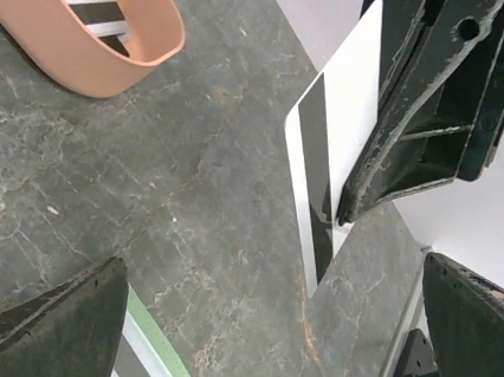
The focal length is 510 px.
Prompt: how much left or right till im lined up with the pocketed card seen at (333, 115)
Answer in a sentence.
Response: The arm's lateral step to align the jaws with the pocketed card seen at (333, 115) is 1.6 centimeters right.

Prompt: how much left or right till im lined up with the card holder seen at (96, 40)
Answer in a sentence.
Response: The arm's lateral step to align the jaws with the card holder seen at (96, 40) is 8.7 centimeters left.

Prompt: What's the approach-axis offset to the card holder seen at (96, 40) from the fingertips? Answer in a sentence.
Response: Counting only the direction the gripper points, the card holder seen at (96, 40) is ahead of the jaw tips by 14.1 centimeters.

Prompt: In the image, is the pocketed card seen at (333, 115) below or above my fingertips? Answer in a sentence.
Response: The pocketed card seen at (333, 115) appears above the fingertips in the image.

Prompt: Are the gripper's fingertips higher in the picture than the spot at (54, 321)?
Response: Yes.

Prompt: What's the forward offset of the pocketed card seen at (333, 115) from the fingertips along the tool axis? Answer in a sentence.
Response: The along-axis distance from the fingertips to the pocketed card seen at (333, 115) works out to 2.7 centimeters.

